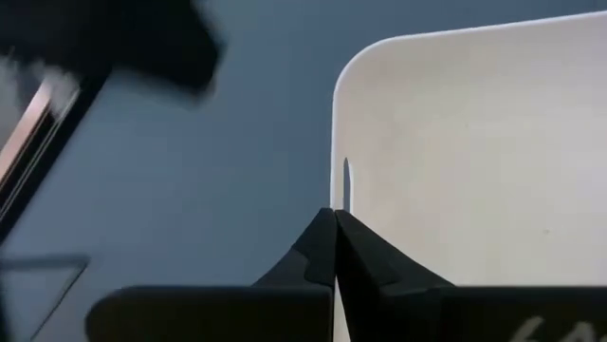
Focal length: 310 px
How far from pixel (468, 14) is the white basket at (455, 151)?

roughly 13.1 cm

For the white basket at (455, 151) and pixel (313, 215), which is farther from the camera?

Pixel (313, 215) lies farther out.

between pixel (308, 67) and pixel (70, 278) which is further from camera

Pixel (70, 278) is further.

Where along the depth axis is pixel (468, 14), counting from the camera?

It's about 22.0 cm away.

